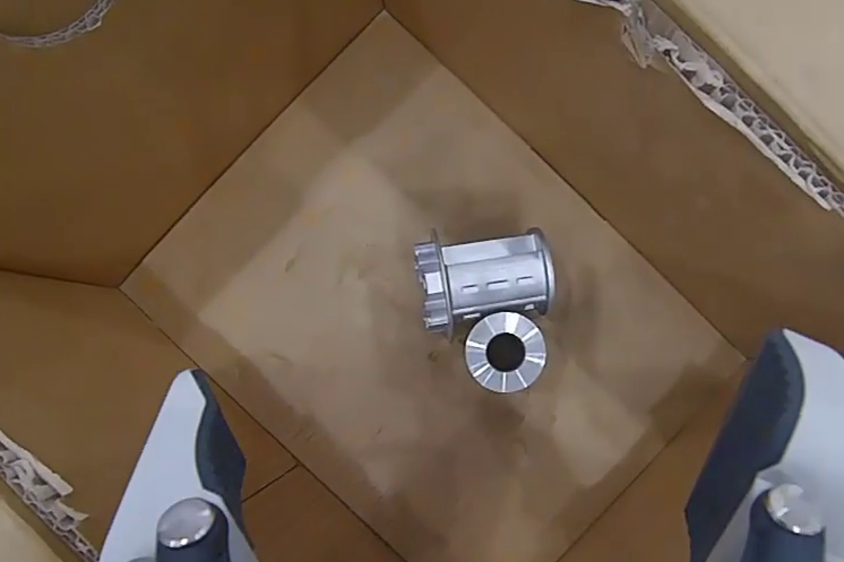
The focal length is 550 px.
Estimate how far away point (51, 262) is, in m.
0.25
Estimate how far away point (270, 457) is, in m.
0.29
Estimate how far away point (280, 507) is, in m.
0.26
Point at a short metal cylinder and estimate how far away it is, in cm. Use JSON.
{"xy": [471, 279], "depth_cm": 26.1}
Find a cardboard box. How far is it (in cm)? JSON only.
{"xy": [170, 27], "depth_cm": 20.8}
